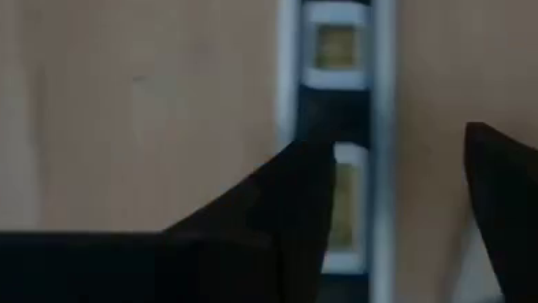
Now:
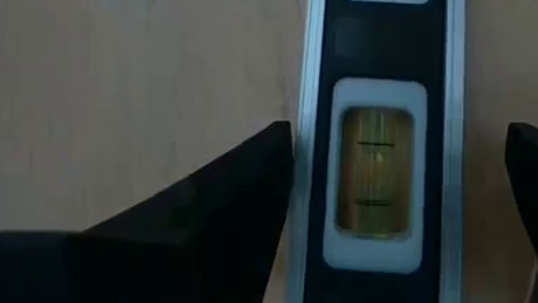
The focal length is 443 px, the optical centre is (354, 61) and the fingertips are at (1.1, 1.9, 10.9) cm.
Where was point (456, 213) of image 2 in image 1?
[384, 234]
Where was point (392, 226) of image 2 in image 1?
[347, 243]
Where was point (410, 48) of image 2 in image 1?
[355, 123]
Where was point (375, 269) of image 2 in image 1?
[335, 272]
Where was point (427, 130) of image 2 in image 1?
[368, 178]
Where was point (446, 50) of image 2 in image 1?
[380, 125]
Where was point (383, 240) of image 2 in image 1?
[340, 253]
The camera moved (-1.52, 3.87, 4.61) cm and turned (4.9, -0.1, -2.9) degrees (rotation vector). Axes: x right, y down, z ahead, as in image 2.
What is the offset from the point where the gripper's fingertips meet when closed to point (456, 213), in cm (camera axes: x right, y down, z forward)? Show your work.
Same point in image 1: (384, 234)
Lens distortion: small
Without the rotation = (384, 234) rotated by (-4.9, 0.1, 2.9) degrees = (376, 281)
Shift in x = 376 - 456 = -80 px
Pixels from centre = 376 - 354 = 22 px
Depth = (focal length * move right - pixels from centre * move ahead) / shift = (443 * (-1.52) - 22 * 4.61) / (-80) = (-673.36 - 101.42) / (-80) = -774.78 / (-80) = 9.7 cm
Right of the camera = (x - centre x) * depth / focal length = (456 - 354) * 9.7 / 443 = 2.2 cm
Down from the camera = (y - centre y) * depth / focal length = (213 - 61) * 9.7 / 443 = 3.3 cm
Offset = (right, down, depth) - fingertips = (2.2, 3.3, 9.7) - (1.1, 1.9, 10.9) = (1.1, 1.4, -1.2) cm
Between the fingers? yes
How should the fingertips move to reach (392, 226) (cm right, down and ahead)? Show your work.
Same point in image 1: (347, 243)
Lens distortion: small
Without the rotation = (347, 243) rotated by (-4.9, 0.1, 2.9) degrees = (337, 288)
Shift in y = 288 - 226 = 62 px
Pixels from centre = 288 - 61 = 227 px
Depth = (focal length * move down - pixels from centre * move ahead) / shift = (443 * 3.87 - 227 * 4.61) / 62 = (1714.41 - 1046.47) / 62 = 667.94 / 62 = 10.8 cm
Right of the camera = (x - centre x) * depth / focal length = (392 - 354) * 10.8 / 443 = 0.9 cm
Down from the camera = (y - centre y) * depth / focal length = (226 - 61) * 10.8 / 443 = 4.0 cm
Offset = (right, down, depth) - fingertips = (0.9, 4.0, 10.8) - (1.1, 1.9, 10.9) = (-0.2, 2.1, -0.1) cm
Between the fingers? no
